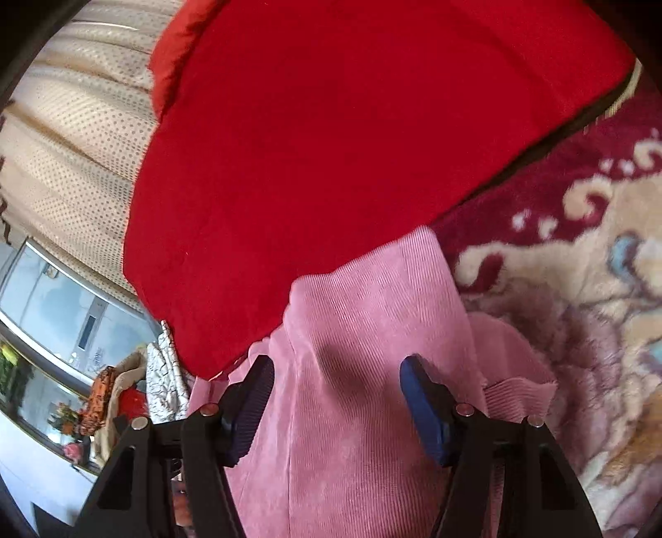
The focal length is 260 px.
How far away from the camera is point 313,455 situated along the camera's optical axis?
0.135 m

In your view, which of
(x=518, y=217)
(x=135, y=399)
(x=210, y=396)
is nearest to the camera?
(x=518, y=217)

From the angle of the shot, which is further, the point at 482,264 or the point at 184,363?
the point at 184,363

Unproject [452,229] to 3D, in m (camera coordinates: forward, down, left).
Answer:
(0.210, -0.057, -0.107)

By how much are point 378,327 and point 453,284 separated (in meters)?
0.054

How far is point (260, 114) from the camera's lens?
278mm

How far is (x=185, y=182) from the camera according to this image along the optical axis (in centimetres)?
39.0

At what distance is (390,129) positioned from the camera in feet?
0.735

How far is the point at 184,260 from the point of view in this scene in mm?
483

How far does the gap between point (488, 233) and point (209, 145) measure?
418mm

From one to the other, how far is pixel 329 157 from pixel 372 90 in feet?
0.319

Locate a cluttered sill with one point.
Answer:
(94, 397)

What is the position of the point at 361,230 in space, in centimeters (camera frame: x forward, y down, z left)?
(29.3, -7.2, -3.0)

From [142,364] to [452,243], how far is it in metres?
1.119

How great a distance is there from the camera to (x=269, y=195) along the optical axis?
331 mm

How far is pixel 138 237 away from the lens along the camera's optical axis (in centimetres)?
55.7

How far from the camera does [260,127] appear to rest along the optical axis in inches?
11.33

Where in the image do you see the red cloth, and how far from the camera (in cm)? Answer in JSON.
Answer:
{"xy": [331, 145], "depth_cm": 26.2}

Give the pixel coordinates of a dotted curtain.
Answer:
(75, 136)

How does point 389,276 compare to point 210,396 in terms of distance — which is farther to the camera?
point 210,396
